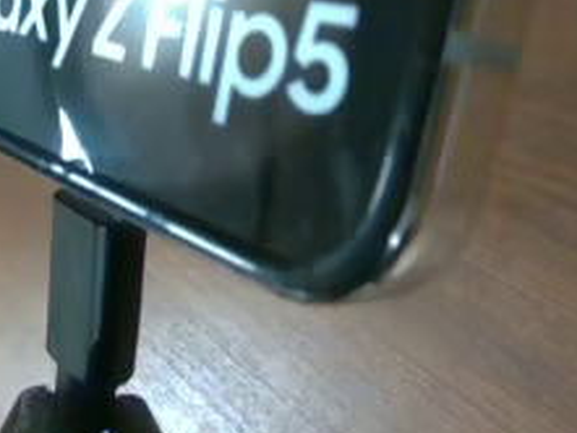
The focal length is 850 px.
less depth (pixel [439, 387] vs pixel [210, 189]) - Pixel [210, 189]
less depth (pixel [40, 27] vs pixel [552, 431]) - Pixel [40, 27]
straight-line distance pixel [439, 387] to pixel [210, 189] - 27.9 cm
